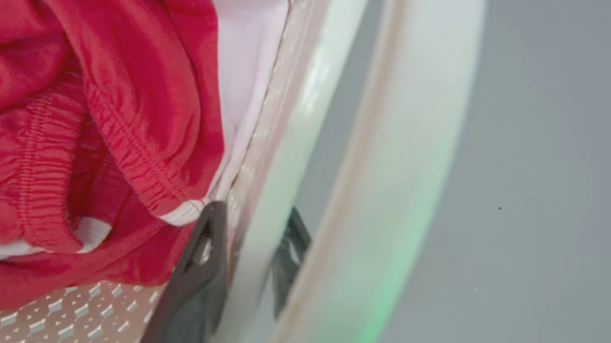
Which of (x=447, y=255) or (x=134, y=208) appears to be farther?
(x=447, y=255)

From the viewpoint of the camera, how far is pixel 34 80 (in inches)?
5.93

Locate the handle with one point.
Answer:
(415,145)

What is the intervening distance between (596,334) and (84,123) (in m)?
0.321

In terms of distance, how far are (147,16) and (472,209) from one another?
8.35 inches

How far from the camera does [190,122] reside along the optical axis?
0.167 metres

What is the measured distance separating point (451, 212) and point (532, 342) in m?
0.096

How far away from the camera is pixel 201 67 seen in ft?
0.560

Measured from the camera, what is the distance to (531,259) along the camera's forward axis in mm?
266

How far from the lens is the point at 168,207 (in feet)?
0.550

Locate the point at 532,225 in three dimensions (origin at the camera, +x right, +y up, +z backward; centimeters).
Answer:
(13.6, -3.3, -26.7)

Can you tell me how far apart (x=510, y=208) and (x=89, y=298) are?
0.246 metres

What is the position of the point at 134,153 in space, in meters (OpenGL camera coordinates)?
(-0.070, 0.008, -0.158)

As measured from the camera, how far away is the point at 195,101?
0.548 feet

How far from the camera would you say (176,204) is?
16.8 cm

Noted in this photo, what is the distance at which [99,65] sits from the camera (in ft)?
0.485

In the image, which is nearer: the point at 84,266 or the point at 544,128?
the point at 84,266
